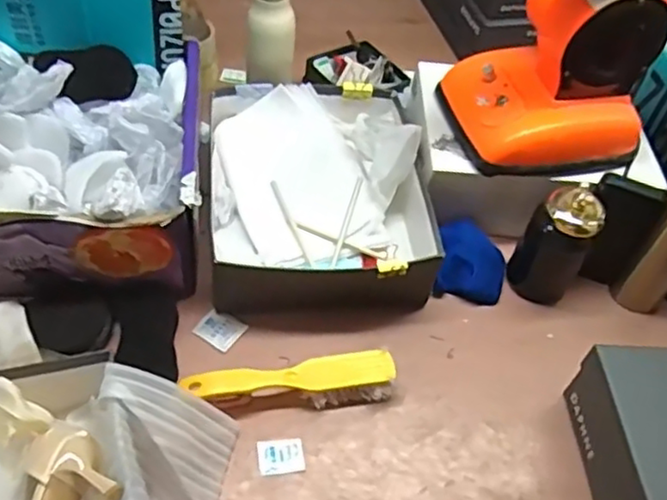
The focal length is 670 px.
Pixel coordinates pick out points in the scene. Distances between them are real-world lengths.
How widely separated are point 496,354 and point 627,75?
0.362m

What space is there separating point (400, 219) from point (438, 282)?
0.118 meters

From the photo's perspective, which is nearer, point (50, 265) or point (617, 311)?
point (50, 265)

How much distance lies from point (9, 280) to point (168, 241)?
0.594ft

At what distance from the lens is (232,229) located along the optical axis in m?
0.840

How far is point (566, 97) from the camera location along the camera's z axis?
80.4cm

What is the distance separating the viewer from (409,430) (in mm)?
711

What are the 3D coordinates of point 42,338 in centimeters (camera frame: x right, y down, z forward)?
(-30.7, 9.4, 69.8)

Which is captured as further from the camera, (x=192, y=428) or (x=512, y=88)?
(x=512, y=88)

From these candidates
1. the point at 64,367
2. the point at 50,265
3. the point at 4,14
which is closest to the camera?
the point at 64,367

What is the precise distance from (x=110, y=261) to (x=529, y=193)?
50.7 centimetres

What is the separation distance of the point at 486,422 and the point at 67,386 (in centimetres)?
43.4

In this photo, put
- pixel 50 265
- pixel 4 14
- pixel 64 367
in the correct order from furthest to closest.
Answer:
pixel 4 14, pixel 50 265, pixel 64 367

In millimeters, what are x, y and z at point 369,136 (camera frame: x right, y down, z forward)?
(45, -146, 864)

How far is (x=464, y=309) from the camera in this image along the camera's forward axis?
83.1 centimetres

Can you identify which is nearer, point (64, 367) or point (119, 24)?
point (64, 367)

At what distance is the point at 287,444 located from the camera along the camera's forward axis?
2.246ft

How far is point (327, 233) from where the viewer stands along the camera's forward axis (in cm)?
84.7

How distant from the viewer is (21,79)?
2.382 feet

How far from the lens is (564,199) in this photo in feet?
2.498

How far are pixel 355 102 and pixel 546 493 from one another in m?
0.547

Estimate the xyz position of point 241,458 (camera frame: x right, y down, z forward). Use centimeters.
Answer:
(-9.3, 21.1, 67.4)

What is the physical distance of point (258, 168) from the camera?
35.12 inches
